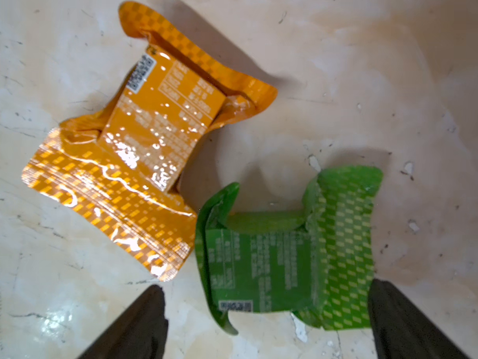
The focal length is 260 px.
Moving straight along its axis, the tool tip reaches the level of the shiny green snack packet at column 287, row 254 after 0.9 centimeters.
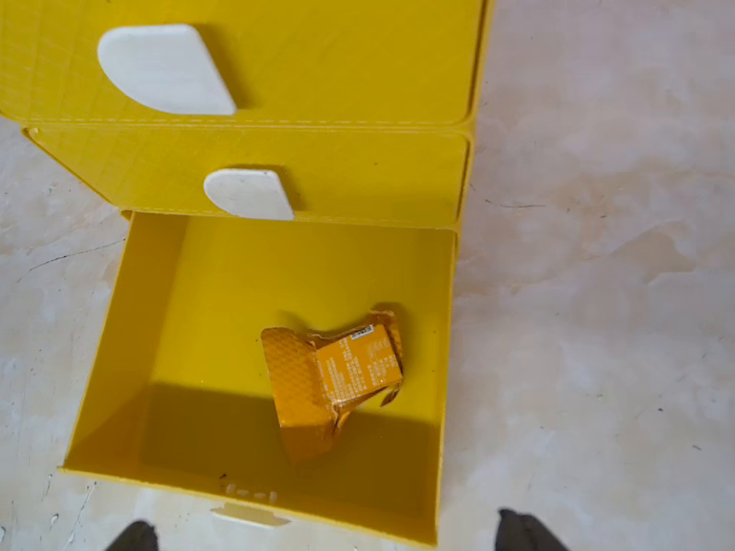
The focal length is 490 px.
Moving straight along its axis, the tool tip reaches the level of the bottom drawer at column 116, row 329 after 17.2 centimeters.
